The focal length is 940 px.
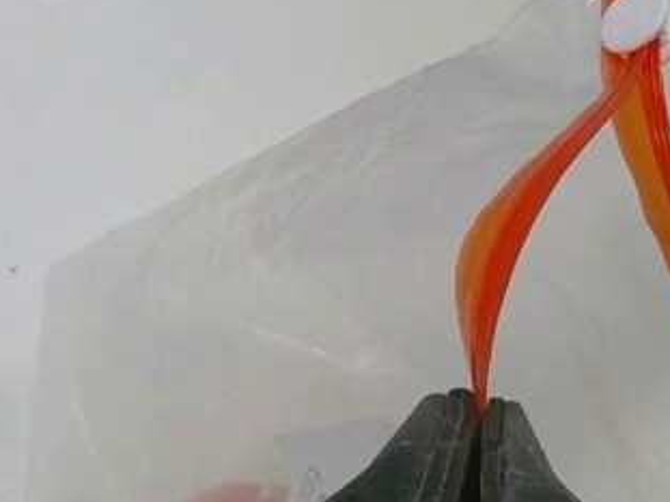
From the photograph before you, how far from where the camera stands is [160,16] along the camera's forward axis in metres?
0.495

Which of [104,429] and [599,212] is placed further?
[599,212]

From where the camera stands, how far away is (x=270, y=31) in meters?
0.495

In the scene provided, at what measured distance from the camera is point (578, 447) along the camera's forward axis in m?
0.393

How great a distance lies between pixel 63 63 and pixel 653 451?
329 millimetres

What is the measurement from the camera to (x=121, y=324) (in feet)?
1.346

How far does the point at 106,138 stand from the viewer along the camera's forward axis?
1.500ft

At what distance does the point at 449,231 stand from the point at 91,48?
0.194 m

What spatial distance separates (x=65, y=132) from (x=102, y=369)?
0.393 feet

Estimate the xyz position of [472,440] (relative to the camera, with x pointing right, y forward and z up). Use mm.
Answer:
(19, 123, -25)

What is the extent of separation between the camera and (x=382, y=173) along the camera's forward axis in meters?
0.449

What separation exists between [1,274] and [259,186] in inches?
4.48

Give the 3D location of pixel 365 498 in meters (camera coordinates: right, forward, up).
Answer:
(0.003, 0.099, -0.026)

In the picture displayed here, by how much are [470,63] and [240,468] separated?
24.3 cm

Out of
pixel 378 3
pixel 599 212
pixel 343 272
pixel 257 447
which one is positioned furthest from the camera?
pixel 378 3

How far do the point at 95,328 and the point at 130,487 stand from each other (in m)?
0.072

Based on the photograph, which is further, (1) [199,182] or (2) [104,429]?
(1) [199,182]

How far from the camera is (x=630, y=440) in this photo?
39.5 centimetres

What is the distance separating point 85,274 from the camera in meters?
0.422

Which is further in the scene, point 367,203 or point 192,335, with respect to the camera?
point 367,203

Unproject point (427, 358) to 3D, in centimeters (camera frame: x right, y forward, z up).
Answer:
(4.0, 39.9, -4.6)

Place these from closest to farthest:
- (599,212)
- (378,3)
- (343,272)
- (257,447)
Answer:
(257,447) < (343,272) < (599,212) < (378,3)

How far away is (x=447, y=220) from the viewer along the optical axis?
0.438 meters
